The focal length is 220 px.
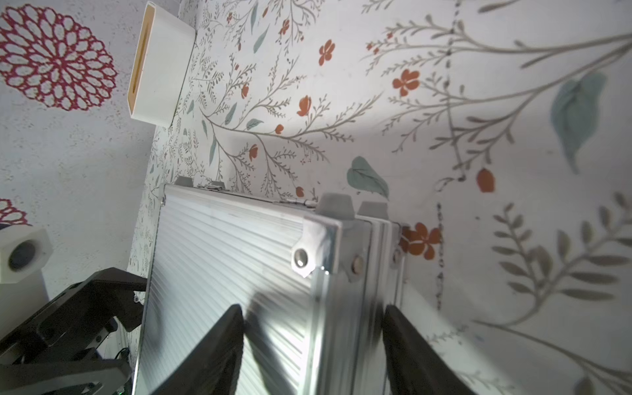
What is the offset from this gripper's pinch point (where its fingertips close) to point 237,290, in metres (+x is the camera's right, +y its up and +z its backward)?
(-0.036, 0.009, -0.007)

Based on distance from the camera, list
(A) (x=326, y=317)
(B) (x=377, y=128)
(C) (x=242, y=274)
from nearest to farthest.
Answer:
1. (A) (x=326, y=317)
2. (C) (x=242, y=274)
3. (B) (x=377, y=128)

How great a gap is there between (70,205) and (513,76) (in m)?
0.798

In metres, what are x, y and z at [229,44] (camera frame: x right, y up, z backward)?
(-0.111, 0.184, -0.292)

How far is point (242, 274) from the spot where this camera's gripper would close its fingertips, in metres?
0.037

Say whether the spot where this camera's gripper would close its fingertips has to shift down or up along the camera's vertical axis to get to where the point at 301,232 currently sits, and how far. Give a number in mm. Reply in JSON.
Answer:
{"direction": "up", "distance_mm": 38}

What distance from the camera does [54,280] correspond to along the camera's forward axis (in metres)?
0.551

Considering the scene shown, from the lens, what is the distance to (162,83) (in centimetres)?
39.2

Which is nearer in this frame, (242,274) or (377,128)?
(242,274)

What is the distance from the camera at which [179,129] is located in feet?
1.312

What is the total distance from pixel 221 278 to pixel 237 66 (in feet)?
0.814

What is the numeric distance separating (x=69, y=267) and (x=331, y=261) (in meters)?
0.814

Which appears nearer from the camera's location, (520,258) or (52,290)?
(520,258)

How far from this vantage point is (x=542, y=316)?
0.267 feet

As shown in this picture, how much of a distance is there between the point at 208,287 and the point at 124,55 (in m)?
0.640

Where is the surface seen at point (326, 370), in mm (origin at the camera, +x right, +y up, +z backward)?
(4, -53, -70)

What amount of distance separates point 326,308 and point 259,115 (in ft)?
0.656

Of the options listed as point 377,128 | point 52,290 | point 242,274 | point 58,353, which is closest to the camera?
point 242,274

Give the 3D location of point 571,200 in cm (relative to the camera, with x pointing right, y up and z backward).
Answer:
(9.4, -0.2, -8.0)

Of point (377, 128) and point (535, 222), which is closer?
point (535, 222)

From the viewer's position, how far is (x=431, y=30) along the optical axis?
0.392ft

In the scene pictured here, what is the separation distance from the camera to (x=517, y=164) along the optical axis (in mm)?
91

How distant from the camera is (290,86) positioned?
7.74 inches

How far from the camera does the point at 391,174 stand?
0.413 ft

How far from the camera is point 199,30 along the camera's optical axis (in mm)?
381

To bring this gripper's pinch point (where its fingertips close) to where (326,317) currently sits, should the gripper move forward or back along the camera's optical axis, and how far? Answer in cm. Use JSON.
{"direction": "back", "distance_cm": 2.6}

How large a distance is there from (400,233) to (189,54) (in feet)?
1.511
